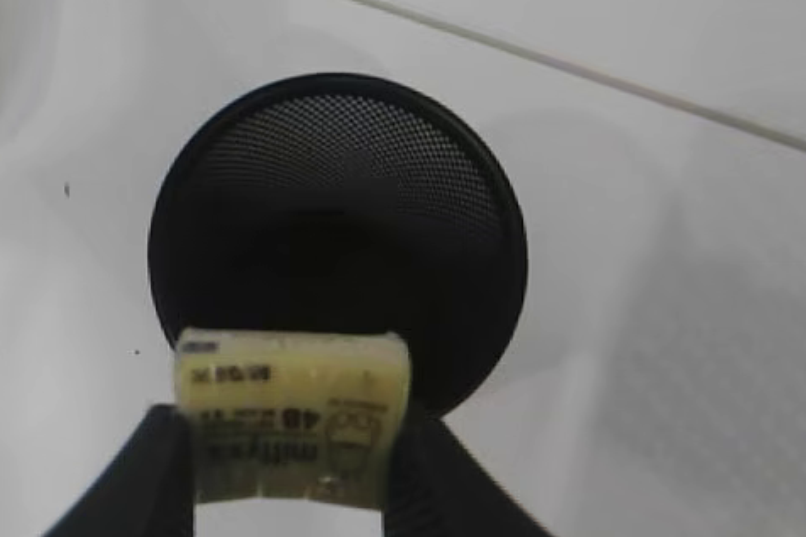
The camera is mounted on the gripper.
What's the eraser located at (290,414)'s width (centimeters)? Best guess: 2.9 centimeters.
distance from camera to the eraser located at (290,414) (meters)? 0.112 meters, roughly.
